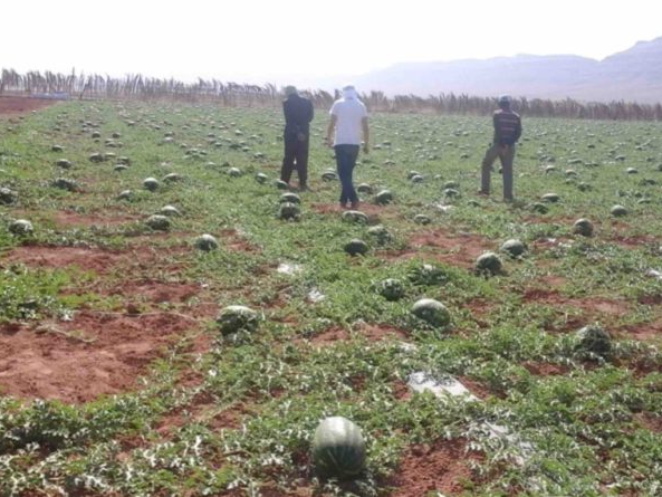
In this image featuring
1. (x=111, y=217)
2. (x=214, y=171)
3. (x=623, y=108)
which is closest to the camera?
(x=111, y=217)

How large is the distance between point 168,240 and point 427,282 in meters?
3.72

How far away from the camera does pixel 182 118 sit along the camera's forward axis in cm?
3742

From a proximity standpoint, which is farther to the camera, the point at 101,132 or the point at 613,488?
the point at 101,132

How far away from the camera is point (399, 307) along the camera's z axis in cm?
725

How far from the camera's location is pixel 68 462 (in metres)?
4.27

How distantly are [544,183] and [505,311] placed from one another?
1102 cm

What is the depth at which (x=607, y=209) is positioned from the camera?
13938mm

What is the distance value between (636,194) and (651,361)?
10.9 m

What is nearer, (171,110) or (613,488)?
(613,488)

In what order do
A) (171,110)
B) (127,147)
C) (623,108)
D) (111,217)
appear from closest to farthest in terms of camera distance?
(111,217) < (127,147) < (171,110) < (623,108)

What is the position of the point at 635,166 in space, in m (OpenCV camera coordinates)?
(9.38, -2.51, 22.10)

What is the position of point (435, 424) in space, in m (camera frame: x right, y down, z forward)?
(0.71, 1.20, 4.92)

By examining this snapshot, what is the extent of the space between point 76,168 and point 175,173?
7.84 feet

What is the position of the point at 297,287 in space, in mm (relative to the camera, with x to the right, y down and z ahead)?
(-365, 427, 7951)

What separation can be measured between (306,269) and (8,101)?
146 feet

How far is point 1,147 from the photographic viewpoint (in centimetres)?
1865

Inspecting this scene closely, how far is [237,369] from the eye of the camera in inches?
224

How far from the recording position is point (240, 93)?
6507 centimetres

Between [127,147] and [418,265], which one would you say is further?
[127,147]

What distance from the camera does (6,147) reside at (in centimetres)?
1870

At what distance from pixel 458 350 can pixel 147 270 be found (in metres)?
4.02

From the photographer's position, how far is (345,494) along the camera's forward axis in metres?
4.13
